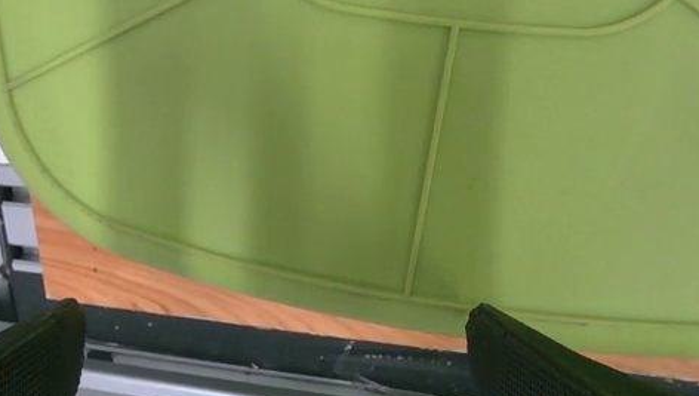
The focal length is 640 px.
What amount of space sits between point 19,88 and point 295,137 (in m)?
0.068

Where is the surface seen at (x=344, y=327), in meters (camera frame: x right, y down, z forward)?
(-0.003, 0.051, 0.254)

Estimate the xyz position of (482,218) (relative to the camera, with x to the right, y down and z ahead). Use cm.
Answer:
(3.0, 0.5, 15.0)

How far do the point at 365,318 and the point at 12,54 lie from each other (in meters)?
0.107

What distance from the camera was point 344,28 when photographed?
0.137 m

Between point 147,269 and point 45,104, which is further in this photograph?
point 147,269

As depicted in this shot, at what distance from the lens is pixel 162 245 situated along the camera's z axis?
16.3cm

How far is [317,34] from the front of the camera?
5.44 inches

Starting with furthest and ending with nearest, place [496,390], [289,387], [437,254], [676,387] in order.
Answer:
[289,387], [676,387], [437,254], [496,390]

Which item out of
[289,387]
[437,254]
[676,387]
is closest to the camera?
[437,254]

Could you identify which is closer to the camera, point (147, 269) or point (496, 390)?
point (496, 390)

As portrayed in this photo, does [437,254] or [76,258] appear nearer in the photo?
[437,254]

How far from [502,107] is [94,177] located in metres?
0.098

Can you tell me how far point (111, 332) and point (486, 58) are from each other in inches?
9.10

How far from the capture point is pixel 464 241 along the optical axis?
0.152m

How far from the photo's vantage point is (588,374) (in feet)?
0.339

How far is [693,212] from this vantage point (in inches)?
5.68

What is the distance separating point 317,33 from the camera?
138 millimetres

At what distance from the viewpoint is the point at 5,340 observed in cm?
10.5

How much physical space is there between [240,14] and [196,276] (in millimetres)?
69

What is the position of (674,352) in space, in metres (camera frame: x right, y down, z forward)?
(0.076, 0.036, 0.157)

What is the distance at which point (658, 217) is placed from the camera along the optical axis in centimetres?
14.5

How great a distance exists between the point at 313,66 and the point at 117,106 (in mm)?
48
